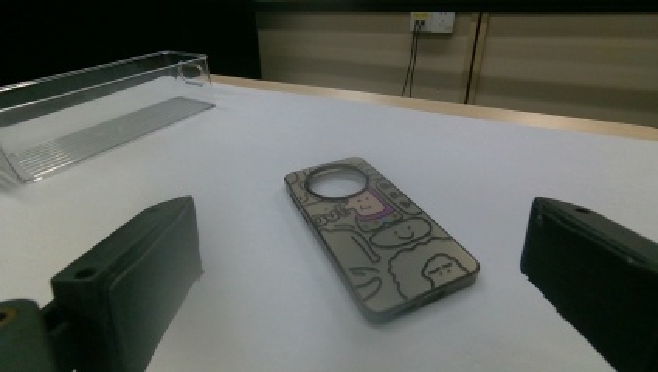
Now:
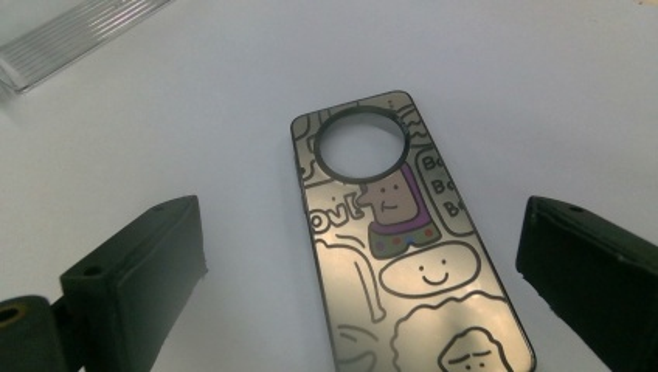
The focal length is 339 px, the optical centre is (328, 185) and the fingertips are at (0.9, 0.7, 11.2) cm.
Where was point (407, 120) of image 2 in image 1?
[364, 169]
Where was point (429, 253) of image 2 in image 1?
[398, 225]
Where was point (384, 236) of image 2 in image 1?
[366, 221]
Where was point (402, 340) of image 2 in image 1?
[395, 268]
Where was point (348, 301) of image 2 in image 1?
[352, 255]
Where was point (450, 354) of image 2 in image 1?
[428, 269]
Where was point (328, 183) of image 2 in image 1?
[320, 202]
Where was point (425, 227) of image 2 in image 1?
[392, 213]
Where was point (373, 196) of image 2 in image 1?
[353, 204]
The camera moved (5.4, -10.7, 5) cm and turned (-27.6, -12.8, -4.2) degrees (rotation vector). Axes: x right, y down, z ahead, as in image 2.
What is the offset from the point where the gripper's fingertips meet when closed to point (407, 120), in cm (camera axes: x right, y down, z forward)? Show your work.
In image 1: (364, 169)
Lens distortion: small
Corrected for the turn = (364, 169) rotated by (27.6, 12.8, 4.2) degrees = (466, -13)
Disparity in y = -13 − 120 = -133 px
Pixels from centre = -13 − 185 = -198 px
Depth = (focal length × move down − pixels from centre × move ahead) / disparity = (339 × (-10.7) − (-198) × 5) / (-133) = (-3627.3 − (-990)) / (-133) = -2637.3 / (-133) = 19.8 cm
Right of the camera = (x − centre x) × depth / focal length = (407 − 328) × 19.8 / 339 = 4.6 cm
Down from the camera = (y − centre y) × depth / focal length = (120 − 185) × 19.8 / 339 = -3.8 cm
From the fingertips = (right, down, depth) − fingertips = (4.6, -3.8, 19.8) − (0.9, 0.7, 11.2) = (3.7, -4.5, 8.6) cm
Would closing now pinch that exact spot? no
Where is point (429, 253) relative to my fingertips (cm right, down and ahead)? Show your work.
In image 1: (398, 225)
Lens distortion: small
Corrected for the turn = (398, 225) rotated by (27.6, 12.8, 4.2) degrees = (494, 61)
Disparity in y = 61 − 253 = -192 px
Pixels from centre = 61 − 185 = -124 px
Depth = (focal length × move down − pixels from centre × move ahead) / disparity = (339 × (-10.7) − (-124) × 5) / (-192) = (-3627.3 − (-620)) / (-192) = -3007.3 / (-192) = 15.7 cm
Right of the camera = (x − centre x) × depth / focal length = (429 − 328) × 15.7 / 339 = 4.7 cm
Down from the camera = (y − centre y) × depth / focal length = (253 − 185) × 15.7 / 339 = 3.1 cm
From the fingertips = (right, down, depth) − fingertips = (4.7, 3.1, 15.7) − (0.9, 0.7, 11.2) = (3.8, 2.4, 4.5) cm
Would closing now pinch that exact spot? no
